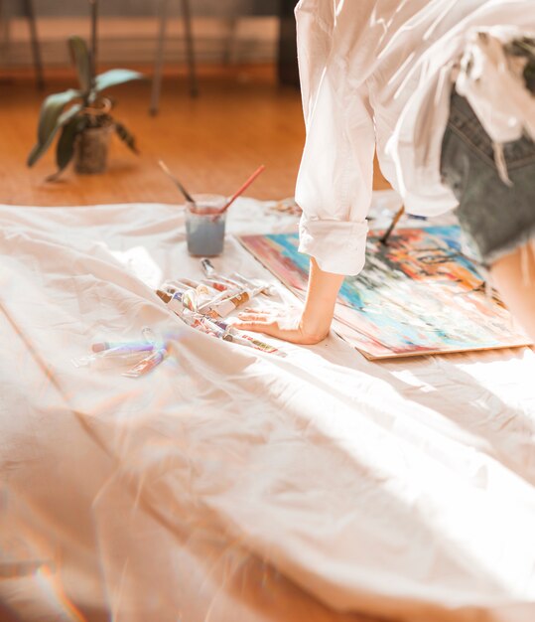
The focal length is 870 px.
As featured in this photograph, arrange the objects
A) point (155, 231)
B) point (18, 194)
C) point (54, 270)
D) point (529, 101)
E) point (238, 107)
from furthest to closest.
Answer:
point (238, 107) → point (18, 194) → point (155, 231) → point (54, 270) → point (529, 101)

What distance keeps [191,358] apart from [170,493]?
315 mm

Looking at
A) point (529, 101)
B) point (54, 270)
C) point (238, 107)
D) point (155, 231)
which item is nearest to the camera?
point (529, 101)

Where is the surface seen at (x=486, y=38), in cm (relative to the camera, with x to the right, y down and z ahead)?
(24, -30, 96)

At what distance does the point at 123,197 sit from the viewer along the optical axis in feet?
7.79

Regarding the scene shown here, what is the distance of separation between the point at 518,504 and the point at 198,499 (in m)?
0.39

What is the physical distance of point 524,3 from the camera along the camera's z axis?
1.03m

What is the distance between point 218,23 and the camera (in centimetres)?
412

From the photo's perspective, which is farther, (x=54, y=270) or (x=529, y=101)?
(x=54, y=270)

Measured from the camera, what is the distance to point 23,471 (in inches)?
43.9

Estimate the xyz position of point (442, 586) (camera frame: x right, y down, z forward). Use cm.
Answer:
(19, 30, 93)

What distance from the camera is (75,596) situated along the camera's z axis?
98cm

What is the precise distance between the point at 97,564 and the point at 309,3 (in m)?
0.83

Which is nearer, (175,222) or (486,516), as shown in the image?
(486,516)

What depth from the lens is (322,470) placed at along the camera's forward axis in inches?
43.6

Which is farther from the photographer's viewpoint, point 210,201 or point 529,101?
point 210,201

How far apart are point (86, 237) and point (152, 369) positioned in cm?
67

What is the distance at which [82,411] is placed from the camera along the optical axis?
119cm

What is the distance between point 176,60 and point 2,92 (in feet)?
2.97

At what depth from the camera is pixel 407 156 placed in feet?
3.31

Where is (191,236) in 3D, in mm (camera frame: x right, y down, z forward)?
(-160, -155, 1821)

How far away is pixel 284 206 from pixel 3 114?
61.7 inches

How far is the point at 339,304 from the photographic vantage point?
1.62 metres
